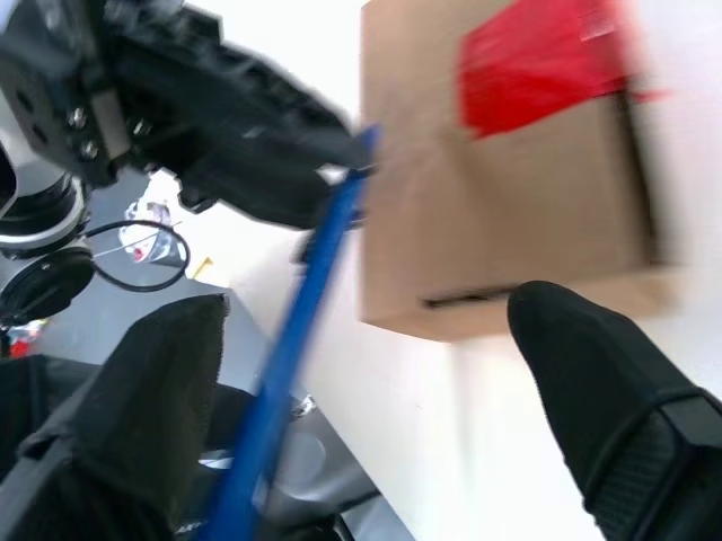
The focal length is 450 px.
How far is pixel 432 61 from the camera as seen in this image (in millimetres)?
167

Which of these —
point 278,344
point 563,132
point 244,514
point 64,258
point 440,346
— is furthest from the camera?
point 64,258

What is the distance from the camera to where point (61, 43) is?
11.7 centimetres

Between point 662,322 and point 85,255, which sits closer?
point 662,322

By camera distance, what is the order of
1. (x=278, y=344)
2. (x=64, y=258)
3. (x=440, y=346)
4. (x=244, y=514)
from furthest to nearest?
(x=64, y=258), (x=440, y=346), (x=278, y=344), (x=244, y=514)

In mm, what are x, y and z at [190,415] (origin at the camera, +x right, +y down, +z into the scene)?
(-29, 27, 79)

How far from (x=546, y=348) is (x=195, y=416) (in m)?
0.067

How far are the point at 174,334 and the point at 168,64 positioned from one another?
3.19 inches

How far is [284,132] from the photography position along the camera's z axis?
114 mm

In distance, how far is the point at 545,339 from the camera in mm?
86

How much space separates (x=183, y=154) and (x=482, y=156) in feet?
0.314

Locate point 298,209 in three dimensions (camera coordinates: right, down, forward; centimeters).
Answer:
(-1.6, -1.7, 13.4)

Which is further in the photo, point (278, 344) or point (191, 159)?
point (191, 159)

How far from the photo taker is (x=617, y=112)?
120mm

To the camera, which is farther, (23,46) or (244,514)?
(23,46)

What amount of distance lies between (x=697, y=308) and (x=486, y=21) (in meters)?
0.116

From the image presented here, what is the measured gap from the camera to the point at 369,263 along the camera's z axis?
16.7cm

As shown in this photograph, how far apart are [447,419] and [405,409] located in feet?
0.073

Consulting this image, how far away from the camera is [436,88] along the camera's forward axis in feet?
0.534

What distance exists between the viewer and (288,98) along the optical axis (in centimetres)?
11.9

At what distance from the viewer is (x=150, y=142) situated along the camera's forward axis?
0.457 ft

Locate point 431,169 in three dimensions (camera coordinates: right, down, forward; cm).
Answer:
(2.8, -3.4, 15.7)

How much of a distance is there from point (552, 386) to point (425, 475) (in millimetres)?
129
